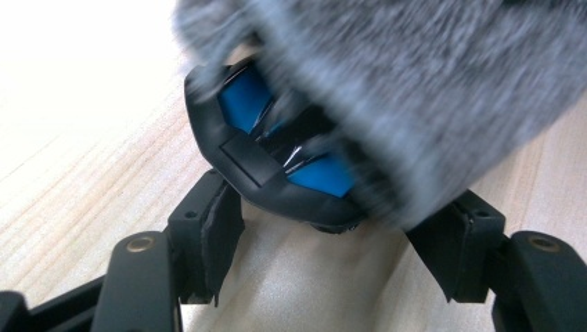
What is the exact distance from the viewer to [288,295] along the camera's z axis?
0.322ft

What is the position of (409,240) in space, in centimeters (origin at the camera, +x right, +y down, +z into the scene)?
(4.1, 2.6, 10.6)

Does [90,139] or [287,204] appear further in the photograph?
[90,139]

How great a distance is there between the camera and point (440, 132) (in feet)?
0.208

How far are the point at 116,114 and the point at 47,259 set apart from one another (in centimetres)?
6.1

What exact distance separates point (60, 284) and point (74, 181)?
0.122 feet

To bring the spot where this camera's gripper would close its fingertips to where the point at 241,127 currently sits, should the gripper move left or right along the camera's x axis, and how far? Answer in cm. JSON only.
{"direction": "left", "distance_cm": 2.2}

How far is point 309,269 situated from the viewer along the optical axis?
0.334 feet

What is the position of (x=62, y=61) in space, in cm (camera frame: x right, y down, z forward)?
(-10.8, -4.9, 14.0)

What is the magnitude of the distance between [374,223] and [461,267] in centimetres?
4.5

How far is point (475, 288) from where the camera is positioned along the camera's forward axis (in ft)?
0.215

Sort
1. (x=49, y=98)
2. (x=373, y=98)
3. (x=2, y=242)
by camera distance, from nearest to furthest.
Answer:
(x=373, y=98)
(x=2, y=242)
(x=49, y=98)

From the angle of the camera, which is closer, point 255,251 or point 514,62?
point 514,62

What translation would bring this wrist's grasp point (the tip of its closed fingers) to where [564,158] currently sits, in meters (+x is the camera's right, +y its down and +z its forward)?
(0.100, -0.011, 0.007)

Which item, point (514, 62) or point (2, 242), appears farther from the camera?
point (2, 242)

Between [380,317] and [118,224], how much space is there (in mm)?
95

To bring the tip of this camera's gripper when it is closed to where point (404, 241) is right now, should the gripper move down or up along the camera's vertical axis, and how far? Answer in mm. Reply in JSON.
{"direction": "down", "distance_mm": 19}

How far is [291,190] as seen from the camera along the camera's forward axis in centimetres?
6.8

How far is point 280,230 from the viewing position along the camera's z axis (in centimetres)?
10.7

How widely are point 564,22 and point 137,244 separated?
0.108 metres

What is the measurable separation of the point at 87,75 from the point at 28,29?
4.7cm

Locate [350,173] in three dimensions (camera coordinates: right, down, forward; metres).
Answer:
(0.013, 0.002, 0.068)

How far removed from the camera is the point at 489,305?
0.300ft

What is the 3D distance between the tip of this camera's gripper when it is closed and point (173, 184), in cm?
5.5

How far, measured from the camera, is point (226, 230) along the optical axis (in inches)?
3.15

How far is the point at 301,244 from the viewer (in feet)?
0.346

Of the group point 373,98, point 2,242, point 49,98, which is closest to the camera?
point 373,98
